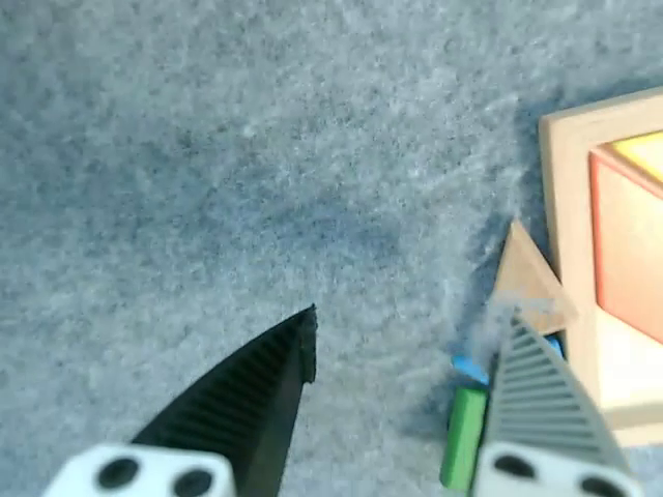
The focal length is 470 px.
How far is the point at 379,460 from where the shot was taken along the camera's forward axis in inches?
7.48

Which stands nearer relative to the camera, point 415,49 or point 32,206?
point 415,49

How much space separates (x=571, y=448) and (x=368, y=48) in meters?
0.10

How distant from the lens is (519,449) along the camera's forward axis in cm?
7.6

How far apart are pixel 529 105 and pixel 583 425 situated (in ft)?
0.28

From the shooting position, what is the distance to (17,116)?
5.49 inches

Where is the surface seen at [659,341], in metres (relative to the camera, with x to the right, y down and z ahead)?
(0.105, 0.029, 0.149)

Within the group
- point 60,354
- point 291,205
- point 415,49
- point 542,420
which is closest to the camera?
point 542,420

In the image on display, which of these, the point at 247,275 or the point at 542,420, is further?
the point at 247,275

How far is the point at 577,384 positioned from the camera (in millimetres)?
94

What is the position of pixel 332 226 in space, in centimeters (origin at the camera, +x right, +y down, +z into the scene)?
(0.0, -0.7, 14.8)

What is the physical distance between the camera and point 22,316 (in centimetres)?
17.0

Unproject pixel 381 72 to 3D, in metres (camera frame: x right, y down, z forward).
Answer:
(0.014, -0.048, 0.128)

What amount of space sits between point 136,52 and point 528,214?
0.402 feet

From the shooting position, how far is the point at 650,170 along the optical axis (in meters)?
0.13

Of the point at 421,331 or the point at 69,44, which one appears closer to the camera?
the point at 69,44

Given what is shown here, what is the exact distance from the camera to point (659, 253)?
13.9 cm

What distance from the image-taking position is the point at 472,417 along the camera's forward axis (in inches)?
6.53

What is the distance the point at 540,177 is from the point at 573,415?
0.246 feet

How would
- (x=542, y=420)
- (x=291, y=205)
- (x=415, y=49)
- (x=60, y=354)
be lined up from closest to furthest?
1. (x=542, y=420)
2. (x=415, y=49)
3. (x=291, y=205)
4. (x=60, y=354)

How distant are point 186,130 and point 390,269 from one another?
7.6 cm

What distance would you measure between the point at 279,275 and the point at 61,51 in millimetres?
90

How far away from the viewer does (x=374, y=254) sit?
151 millimetres
